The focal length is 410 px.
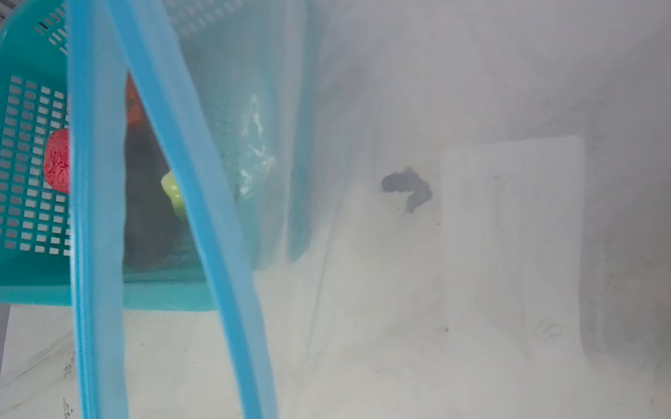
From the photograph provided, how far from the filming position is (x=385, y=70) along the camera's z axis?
0.937ft

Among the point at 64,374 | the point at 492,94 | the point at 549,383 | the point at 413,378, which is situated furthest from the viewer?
the point at 64,374

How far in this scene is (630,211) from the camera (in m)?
0.212

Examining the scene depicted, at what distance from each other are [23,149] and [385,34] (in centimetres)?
35.6

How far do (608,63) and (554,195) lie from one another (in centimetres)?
6.3

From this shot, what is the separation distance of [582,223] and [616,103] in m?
0.055

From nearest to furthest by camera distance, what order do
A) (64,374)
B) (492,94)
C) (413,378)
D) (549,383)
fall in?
(549,383)
(413,378)
(492,94)
(64,374)

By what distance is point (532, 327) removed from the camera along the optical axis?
21.5 centimetres

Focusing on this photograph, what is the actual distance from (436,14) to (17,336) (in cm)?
55.2

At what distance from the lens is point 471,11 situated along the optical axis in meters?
0.269

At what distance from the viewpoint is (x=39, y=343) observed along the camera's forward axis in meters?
0.414

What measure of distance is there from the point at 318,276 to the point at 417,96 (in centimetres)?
12.1

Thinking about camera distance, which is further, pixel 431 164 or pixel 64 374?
pixel 64 374

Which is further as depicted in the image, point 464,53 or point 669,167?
point 464,53

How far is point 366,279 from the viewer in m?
0.257

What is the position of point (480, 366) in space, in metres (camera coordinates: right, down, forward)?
(0.072, 0.076, 0.220)

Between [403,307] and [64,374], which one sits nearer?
[403,307]

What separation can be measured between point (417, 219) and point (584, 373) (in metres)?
0.104

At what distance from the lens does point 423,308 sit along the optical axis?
0.783 ft

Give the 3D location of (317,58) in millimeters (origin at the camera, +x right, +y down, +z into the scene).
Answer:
(-17, -101, 313)

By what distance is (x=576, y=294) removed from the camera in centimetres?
21.2

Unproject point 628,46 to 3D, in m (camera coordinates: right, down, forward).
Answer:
(0.133, -0.069, 0.230)

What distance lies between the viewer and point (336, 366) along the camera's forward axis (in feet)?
0.825
